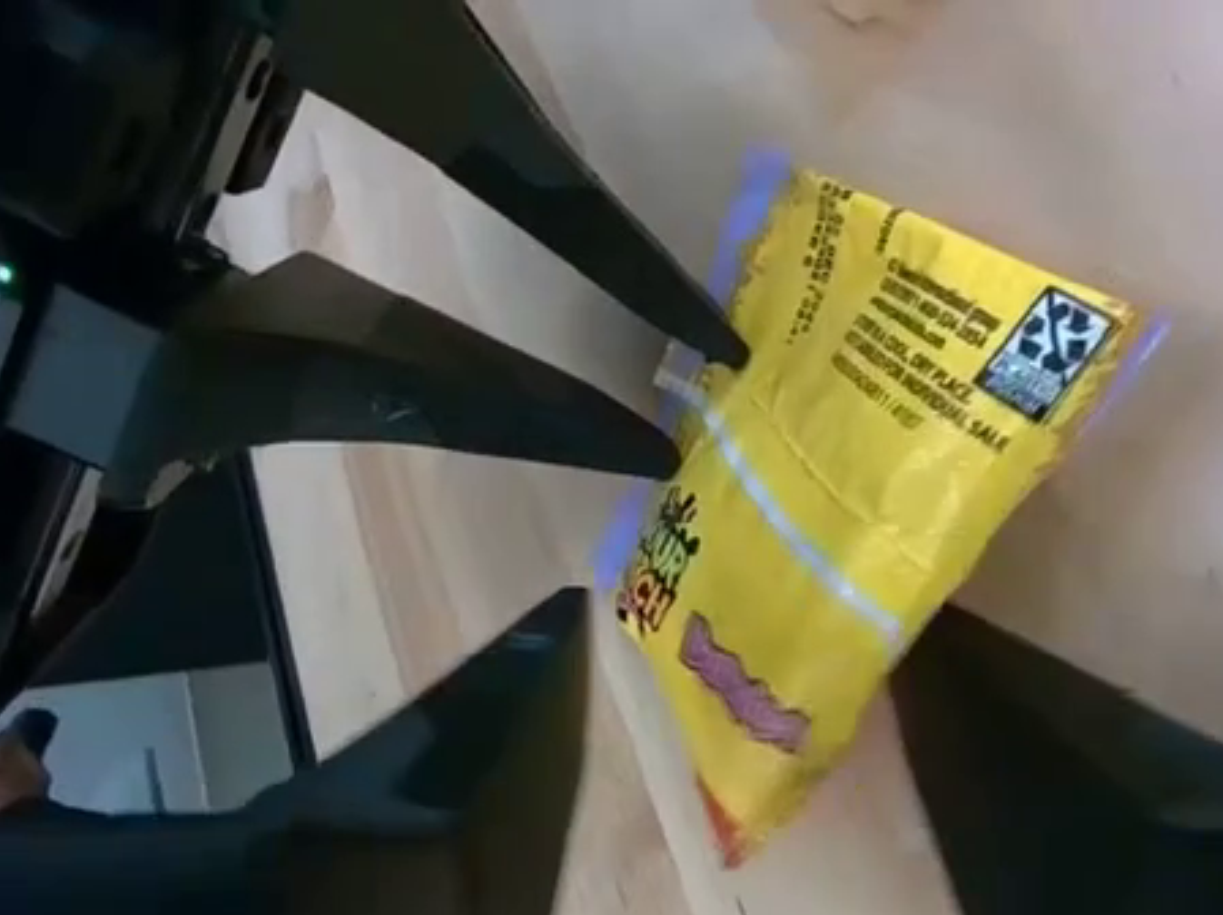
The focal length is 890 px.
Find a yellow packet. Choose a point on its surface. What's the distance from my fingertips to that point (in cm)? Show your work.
Where the fingertips would meet: pixel (764, 637), depth ~ 10.9 cm
Yellow packet: pixel (872, 445), depth ~ 10.4 cm
Forward = object depth - fingertip depth = 10.4 - 10.9 = -0.5 cm
Right of the fingertips ~ 1.2 cm
Down from the fingertips ~ -2.3 cm
Distance = sqrt(forward**2 + right**2 + down**2) = sqrt((-0.5)**2 + 1.2**2 + (-2.3)**2) = 2.6 cm
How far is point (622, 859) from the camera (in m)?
0.15
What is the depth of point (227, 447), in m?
0.12
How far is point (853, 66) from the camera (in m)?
0.12
